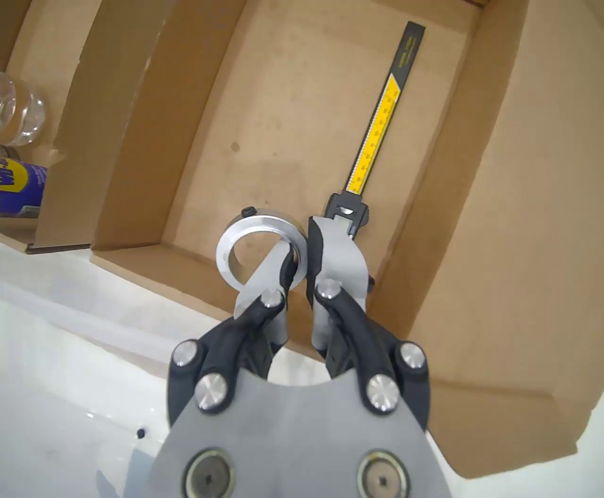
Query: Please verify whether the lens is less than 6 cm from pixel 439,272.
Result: No
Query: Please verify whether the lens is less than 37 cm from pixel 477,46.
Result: Yes
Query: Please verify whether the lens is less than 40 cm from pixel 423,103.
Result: Yes
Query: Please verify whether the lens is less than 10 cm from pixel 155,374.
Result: No
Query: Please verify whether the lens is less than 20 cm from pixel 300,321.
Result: Yes
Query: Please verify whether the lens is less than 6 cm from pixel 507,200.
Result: No
